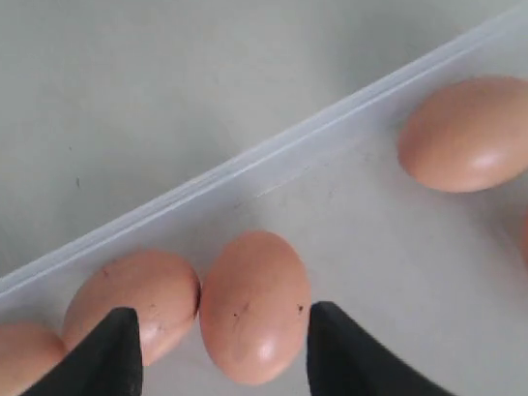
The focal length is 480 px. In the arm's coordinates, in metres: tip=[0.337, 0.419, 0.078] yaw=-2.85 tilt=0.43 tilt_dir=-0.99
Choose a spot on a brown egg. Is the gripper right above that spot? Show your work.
Brown egg: pixel (255, 293)
Where the gripper would land: (236, 310)
Offset right in the image ≈ 0.007 m
Offset up in the image ≈ 0.006 m
Image right, in the arm's axes = (cos(yaw), sin(yaw)) = (cos(-2.85), sin(-2.85)) = (-0.958, -0.287)
Image up, in the arm's axes = (-sin(yaw), cos(yaw)) = (0.287, -0.958)
Move = offset right · image right + offset up · image up = 0.007 · (-0.958, -0.287) + 0.006 · (0.287, -0.958) = (-0.005, -0.008) m
New position = tip + move = (0.337, 0.419) + (-0.005, -0.008) = (0.332, 0.411) m
Distance to move = √((-0.005)² + (-0.008)²) = 0.009 m
Lined up (within 0.02 m)? 0.009 < 0.02, so yes
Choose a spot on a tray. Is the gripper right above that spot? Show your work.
Tray: pixel (422, 264)
Where the gripper would land: (236, 310)
Offset right in the image ≈ 0.078 m
Offset up in the image ≈ 0.015 m
Image right, in the arm's axes = (cos(yaw), sin(yaw)) = (cos(-2.85), sin(-2.85)) = (-0.958, -0.287)
Image up, in the arm's axes = (-sin(yaw), cos(yaw)) = (0.287, -0.958)
Move = offset right · image right + offset up · image up = 0.078 · (-0.958, -0.287) + 0.015 · (0.287, -0.958) = (-0.070, -0.037) m
New position = tip + move = (0.337, 0.419) + (-0.070, -0.037) = (0.267, 0.382) m
Distance to move = √((-0.070)² + (-0.037)²) = 0.079 m
Lined up (within 0.02 m)? 0.079 ≥ 0.02, so no
